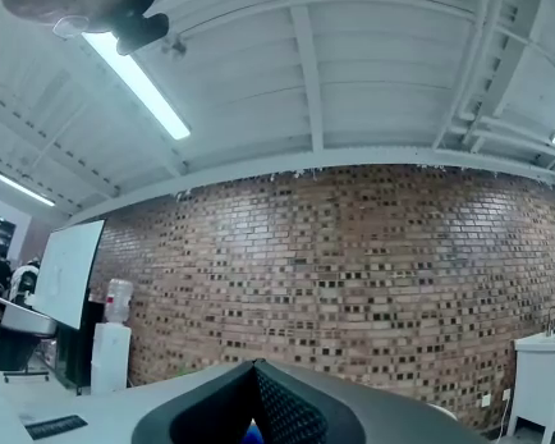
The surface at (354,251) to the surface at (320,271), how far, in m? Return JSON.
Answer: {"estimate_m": 0.351}
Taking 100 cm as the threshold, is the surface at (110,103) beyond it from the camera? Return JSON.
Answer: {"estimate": true}
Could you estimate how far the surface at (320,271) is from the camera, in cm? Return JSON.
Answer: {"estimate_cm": 158.0}
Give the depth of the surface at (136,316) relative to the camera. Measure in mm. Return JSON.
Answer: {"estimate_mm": 1698}
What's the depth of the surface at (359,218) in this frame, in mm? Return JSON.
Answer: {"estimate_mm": 1760}
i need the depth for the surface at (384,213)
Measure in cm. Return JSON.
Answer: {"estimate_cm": 174.6}
